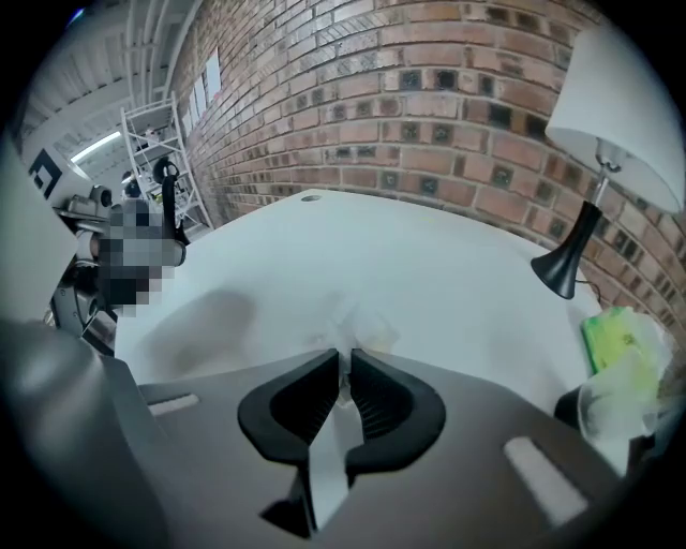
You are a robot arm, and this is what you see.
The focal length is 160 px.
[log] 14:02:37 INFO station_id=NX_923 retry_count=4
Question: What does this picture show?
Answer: It shows a gripper's view of a nearly empty white table beside a brick wall, with a lamp and a few items at the right edge.

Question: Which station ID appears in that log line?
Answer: The station ID in the log line is NX_923.

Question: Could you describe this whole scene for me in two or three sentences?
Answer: A wide, fisheye view looks past a black two-fingered gripper toward a mostly bare white table set against a brick wall. A lamp with a white shade and black base stands on the right, near a green and white package and a translucent cup-like item. On the left, behind a pixelated patch, there is a cluttered area with metal shelving and a bright ceiling light.

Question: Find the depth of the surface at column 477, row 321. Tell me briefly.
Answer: Somewhere near 0.129 m.

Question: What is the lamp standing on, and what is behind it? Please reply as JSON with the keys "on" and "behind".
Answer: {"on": "white table", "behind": "brick wall"}

